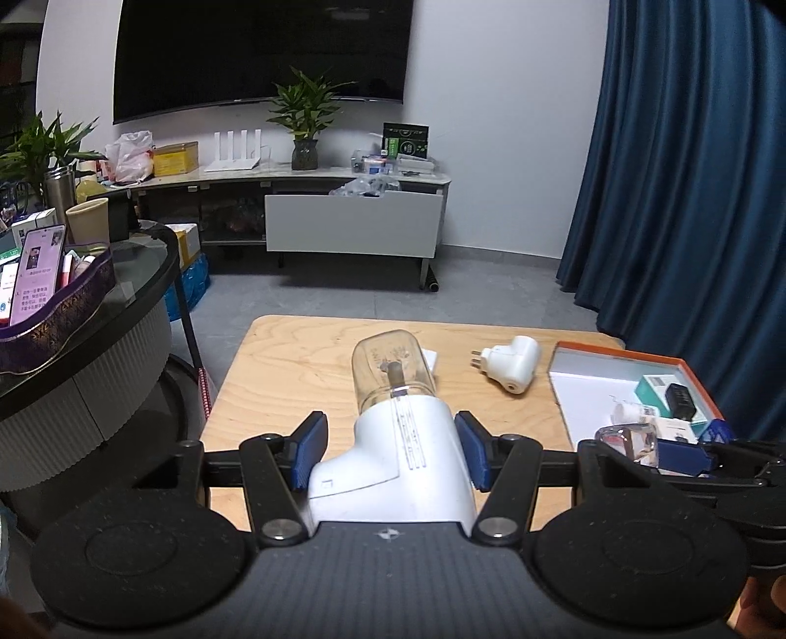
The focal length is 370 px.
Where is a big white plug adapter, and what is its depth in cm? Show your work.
Pixel: (509, 364)
Edges: (493, 379), (525, 335)
Size in pixels = √((525 − 493)² + (379 − 335)²) = 54 px
Physical size ≈ 6.0 cm
Depth = focal length × physical size ÷ size in pixels = 370 × 6.0 ÷ 54 = 41.1 cm
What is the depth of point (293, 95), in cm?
104.3
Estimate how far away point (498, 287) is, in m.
1.502
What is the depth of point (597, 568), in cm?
4.3
